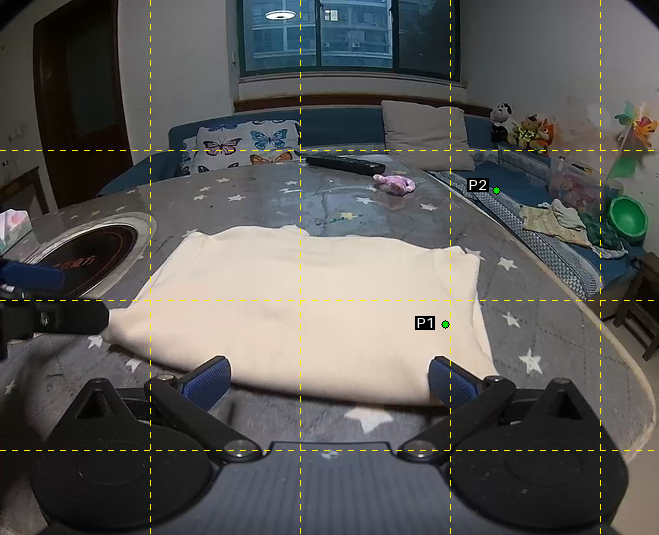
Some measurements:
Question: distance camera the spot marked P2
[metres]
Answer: 1.41

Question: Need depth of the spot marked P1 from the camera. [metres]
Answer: 0.18

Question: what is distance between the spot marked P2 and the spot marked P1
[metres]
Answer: 1.58

